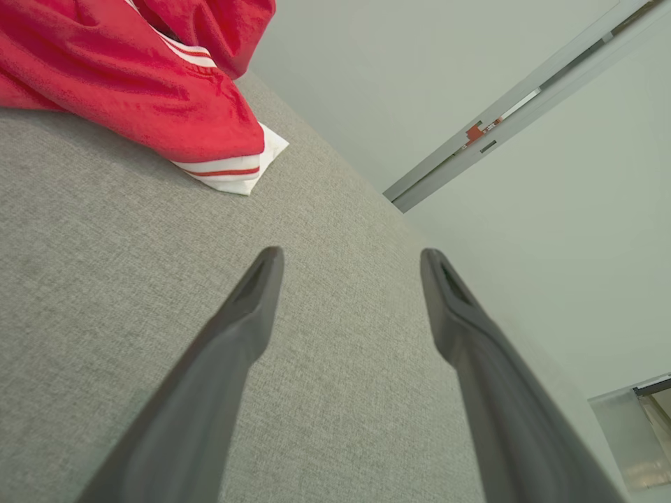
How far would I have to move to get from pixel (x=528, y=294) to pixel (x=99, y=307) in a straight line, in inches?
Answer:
38.4 in
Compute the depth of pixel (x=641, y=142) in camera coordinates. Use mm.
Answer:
633 mm
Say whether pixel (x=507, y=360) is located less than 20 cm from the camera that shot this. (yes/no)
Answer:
Yes
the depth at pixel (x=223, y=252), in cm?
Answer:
21.2 cm
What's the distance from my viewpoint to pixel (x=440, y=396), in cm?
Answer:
28.6 cm
